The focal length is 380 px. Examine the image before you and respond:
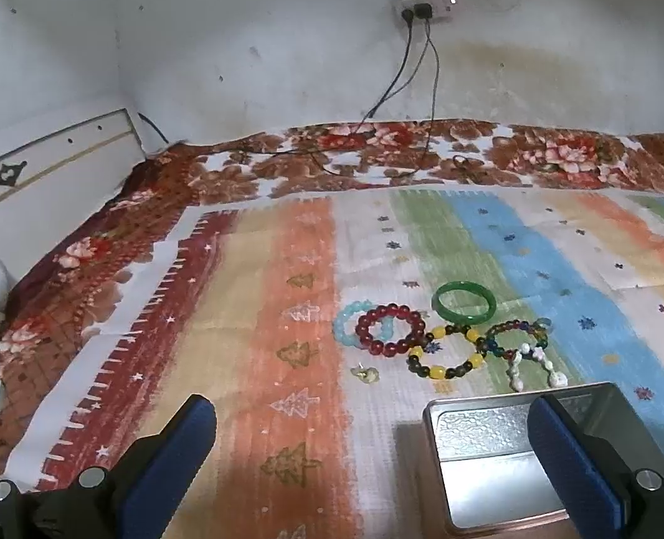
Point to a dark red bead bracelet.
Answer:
(390,320)

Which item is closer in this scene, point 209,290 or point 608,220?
point 209,290

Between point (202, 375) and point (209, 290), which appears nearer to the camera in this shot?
point (202, 375)

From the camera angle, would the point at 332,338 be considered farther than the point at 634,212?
No

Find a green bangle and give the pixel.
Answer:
(462, 302)

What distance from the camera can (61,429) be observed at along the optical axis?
0.269 m

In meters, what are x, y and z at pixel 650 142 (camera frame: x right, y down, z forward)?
(1.058, -0.459, 0.911)

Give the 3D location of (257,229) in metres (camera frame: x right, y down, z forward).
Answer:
(-0.130, -0.070, 0.658)

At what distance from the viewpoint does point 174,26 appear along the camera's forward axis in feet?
3.241

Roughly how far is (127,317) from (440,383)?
0.389m

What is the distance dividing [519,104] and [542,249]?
785 millimetres

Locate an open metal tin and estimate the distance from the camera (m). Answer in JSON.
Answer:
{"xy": [521, 479], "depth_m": 0.219}

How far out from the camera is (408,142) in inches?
40.97

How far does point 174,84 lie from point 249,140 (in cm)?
34.8

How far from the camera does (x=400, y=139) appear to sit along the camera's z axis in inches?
41.53

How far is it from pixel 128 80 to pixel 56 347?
1.073 meters

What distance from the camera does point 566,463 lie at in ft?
0.239

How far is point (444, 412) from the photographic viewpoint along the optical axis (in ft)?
0.718

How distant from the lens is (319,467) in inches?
9.70

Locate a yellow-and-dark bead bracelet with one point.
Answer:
(446,358)

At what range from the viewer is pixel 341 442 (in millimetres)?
269
